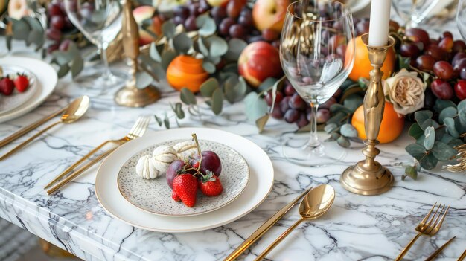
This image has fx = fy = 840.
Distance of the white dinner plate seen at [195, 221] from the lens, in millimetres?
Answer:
Somewhere near 1159 mm.
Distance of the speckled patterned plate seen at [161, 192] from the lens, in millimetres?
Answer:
Somewhere near 1211 mm.
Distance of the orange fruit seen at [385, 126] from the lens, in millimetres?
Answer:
Somewhere near 1316 mm.
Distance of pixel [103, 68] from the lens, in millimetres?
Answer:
Somewhere near 1653 mm.
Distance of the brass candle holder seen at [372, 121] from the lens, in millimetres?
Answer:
Somewhere near 1186 mm.
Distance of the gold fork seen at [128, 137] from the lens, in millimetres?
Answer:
Somewhere near 1381 mm.
